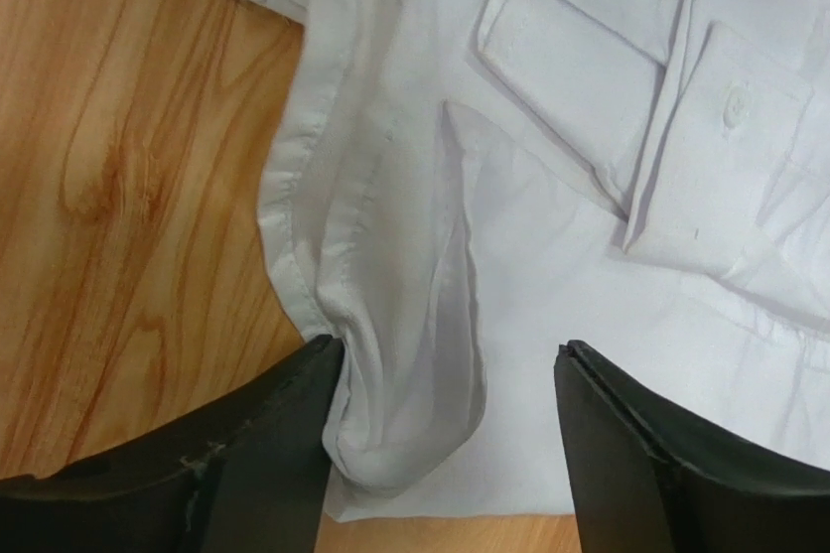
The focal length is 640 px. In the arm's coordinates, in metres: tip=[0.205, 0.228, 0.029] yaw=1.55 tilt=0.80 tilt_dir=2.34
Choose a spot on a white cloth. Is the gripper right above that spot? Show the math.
White cloth: pixel (696, 146)
Where the gripper would land: (431, 349)
Offset right in the picture ≈ 0.093 m
Offset up in the picture ≈ 0.039 m
Picture right, in the arm's axes = (cos(yaw), sin(yaw)) = (cos(1.55), sin(1.55)) = (0.021, 1.000)
Picture up, in the arm's axes = (-sin(yaw), cos(yaw)) = (-1.000, 0.021)
Move = offset right · picture right + offset up · picture up = 0.093 · (0.021, 1.000) + 0.039 · (-1.000, 0.021) = (-0.037, 0.094) m
Goal = tip + move = (0.205, 0.228) + (-0.037, 0.094) = (0.168, 0.322) m
Distance to move = √((-0.037)² + 0.094²) = 0.101 m
Lined up (within 0.02 m)? 0.101 ≥ 0.02, so no
